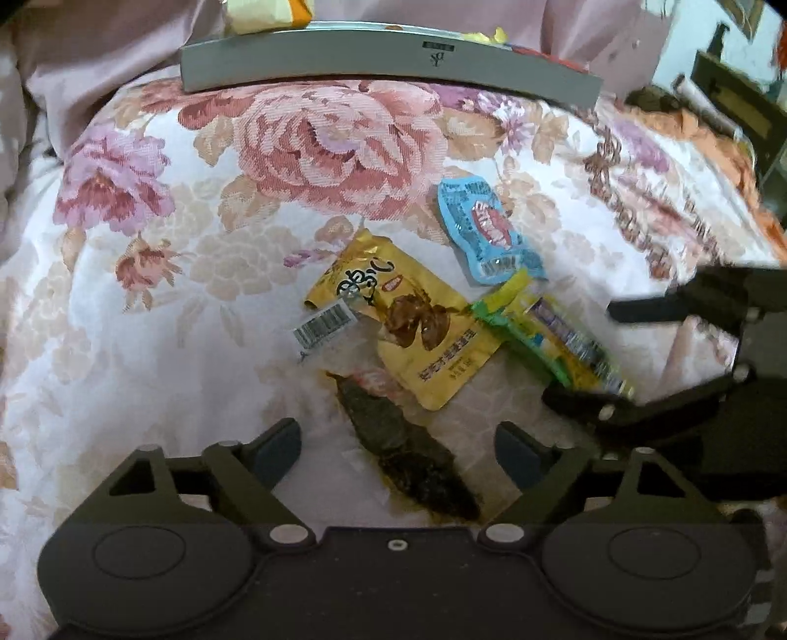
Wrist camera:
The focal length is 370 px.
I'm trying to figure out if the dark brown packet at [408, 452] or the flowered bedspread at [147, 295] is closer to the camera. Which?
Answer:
dark brown packet
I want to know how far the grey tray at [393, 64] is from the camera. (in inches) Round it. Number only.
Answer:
8
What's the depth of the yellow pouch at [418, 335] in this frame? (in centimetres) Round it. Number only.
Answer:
19
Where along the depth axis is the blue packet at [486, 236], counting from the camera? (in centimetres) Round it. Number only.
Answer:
23
